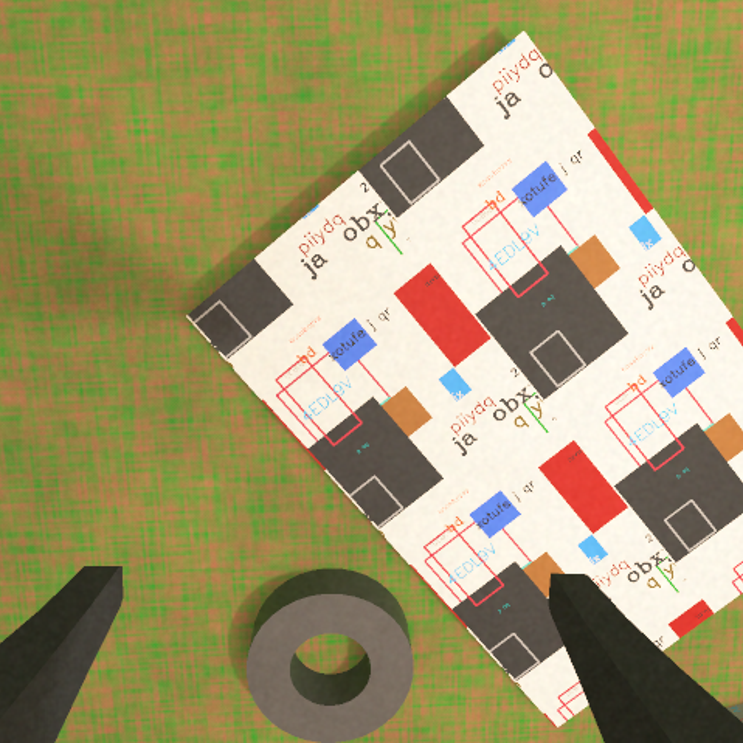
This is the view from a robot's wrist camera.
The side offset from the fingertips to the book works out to 6.8cm right.
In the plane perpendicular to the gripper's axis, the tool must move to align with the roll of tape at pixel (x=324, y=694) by 0.8cm left and 13.3cm down.
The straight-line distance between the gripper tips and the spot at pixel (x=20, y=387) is 20.3cm.
